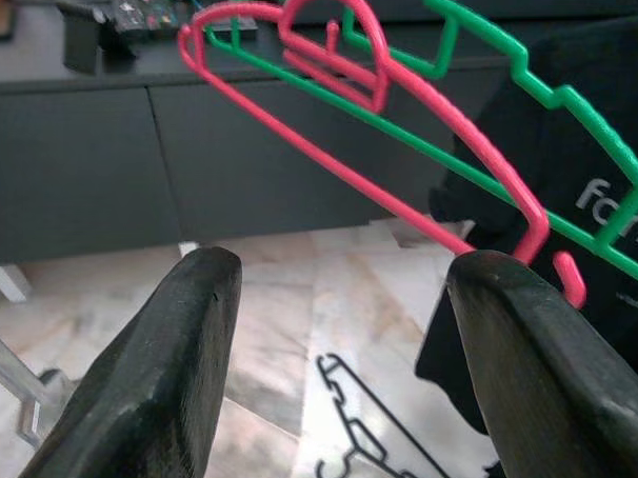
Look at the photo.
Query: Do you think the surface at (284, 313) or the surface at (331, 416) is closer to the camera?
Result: The surface at (331, 416).
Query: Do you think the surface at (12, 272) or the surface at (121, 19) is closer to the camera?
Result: The surface at (121, 19).
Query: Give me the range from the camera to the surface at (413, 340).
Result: Around 37.1 inches.
